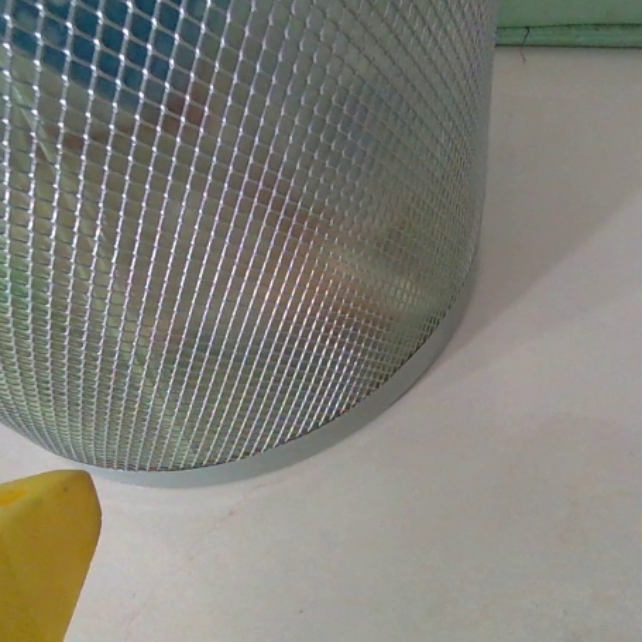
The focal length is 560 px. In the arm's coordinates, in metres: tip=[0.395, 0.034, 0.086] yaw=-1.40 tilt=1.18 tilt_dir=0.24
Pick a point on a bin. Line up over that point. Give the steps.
Bin: at (198, 205)
Spot straight below the gripper: (412, 603)
Offset right in the picture ≈ -0.025 m
Offset up in the picture ≈ 0.041 m
Picture right, in the arm's axes = (cos(yaw), sin(yaw)) = (cos(-1.40), sin(-1.40)) = (0.170, -0.985)
Picture up, in the arm's axes = (-sin(yaw), cos(yaw)) = (0.985, 0.170)
Move = offset right × picture right + offset up × picture up = -0.025 × (0.170, -0.985) + 0.041 × (0.985, 0.170) = (0.036, 0.032) m
Goal = tip + move = (0.395, 0.034) + (0.036, 0.032) = (0.431, 0.066) m
Distance to move = √(0.036² + 0.032²) = 0.048 m
Lined up to begin with (within 0.02 m)? 0.048 ≥ 0.02, so no
